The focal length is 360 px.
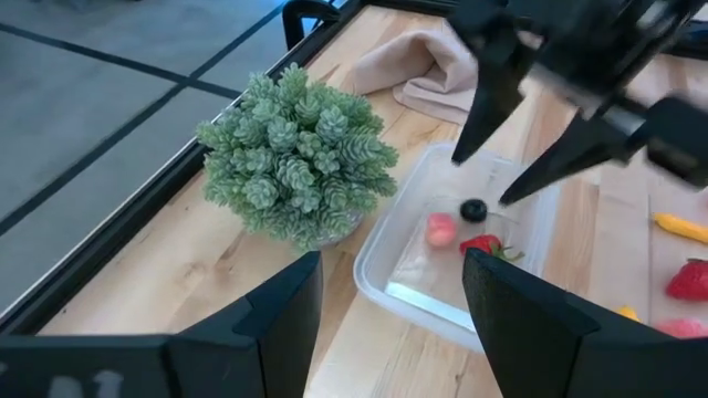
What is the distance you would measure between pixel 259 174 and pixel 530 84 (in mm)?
403

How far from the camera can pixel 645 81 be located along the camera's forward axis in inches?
18.49

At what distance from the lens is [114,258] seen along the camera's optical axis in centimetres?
33.8

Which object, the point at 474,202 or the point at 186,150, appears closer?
the point at 474,202

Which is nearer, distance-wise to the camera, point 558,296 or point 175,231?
point 558,296

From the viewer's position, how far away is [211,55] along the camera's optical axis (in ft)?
7.51

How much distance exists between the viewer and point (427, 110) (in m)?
0.45

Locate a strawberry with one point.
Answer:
[481,243]

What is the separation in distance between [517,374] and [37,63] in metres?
3.26

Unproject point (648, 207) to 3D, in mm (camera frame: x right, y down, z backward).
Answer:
(285, 4, -346)

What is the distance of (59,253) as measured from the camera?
1.40m

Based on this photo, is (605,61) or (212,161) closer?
(605,61)

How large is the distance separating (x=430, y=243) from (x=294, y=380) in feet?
0.87

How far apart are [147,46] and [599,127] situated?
9.478ft

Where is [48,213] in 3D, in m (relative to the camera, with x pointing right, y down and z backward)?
(-1.337, 0.048, -1.532)

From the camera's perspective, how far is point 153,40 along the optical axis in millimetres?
2459

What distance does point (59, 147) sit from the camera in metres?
1.80

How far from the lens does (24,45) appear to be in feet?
8.14
